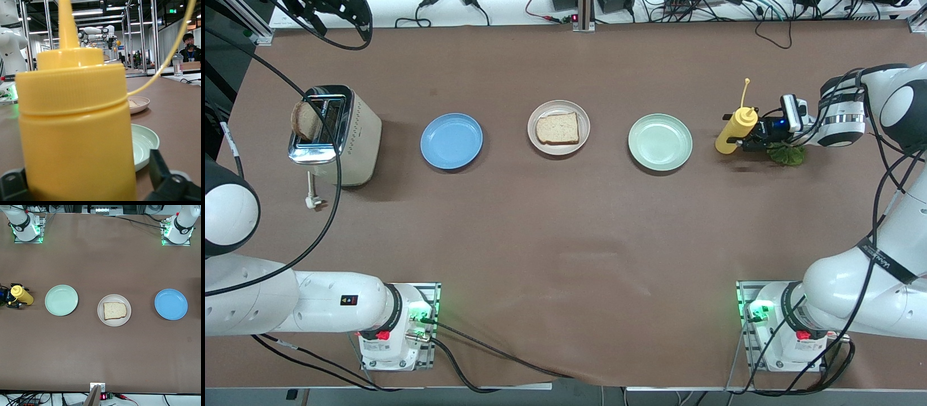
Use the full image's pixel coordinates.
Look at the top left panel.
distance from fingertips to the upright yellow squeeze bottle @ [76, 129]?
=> About 3.9 in
